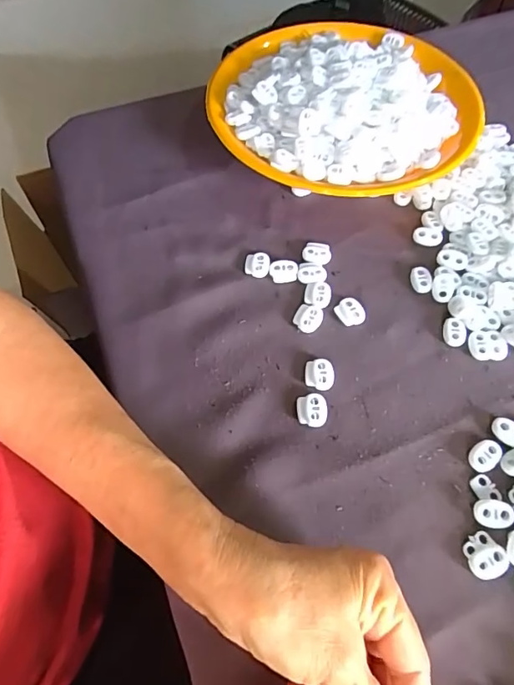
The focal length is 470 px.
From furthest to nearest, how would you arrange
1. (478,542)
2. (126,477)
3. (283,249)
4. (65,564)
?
1. (283,249)
2. (65,564)
3. (478,542)
4. (126,477)

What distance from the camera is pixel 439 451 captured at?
29.9cm

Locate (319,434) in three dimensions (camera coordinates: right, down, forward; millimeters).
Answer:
(41, 58, 304)

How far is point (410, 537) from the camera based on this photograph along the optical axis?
27.5cm

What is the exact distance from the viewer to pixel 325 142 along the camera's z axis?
375 mm

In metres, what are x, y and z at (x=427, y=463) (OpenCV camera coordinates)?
(0.107, 0.075, 0.296)

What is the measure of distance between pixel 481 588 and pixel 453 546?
24 mm

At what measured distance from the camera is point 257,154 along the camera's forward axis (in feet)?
1.256

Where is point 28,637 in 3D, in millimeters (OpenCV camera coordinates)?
(-129, 166, 276)

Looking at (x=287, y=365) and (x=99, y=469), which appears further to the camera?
(x=287, y=365)

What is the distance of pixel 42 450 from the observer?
240 mm

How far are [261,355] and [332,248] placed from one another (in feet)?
0.370

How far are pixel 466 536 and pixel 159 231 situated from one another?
30.6 cm

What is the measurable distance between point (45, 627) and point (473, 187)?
1.460 ft

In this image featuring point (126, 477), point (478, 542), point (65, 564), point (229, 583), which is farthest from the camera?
point (65, 564)

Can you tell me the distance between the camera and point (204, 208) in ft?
1.295

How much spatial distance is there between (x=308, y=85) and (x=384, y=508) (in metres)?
0.340

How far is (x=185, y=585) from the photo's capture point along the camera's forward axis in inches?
8.17

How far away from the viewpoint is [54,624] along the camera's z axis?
0.958 feet

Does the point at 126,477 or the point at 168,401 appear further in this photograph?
the point at 168,401

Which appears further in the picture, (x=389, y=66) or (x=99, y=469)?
(x=389, y=66)

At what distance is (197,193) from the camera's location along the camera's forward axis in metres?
0.404

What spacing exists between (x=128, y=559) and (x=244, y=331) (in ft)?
0.569
